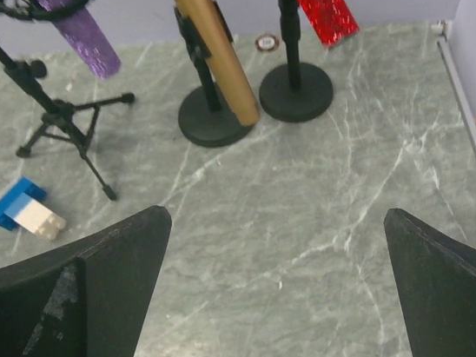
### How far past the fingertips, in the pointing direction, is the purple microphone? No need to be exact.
Looks like 11 inches.

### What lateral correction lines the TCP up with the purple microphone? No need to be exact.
9 inches left.

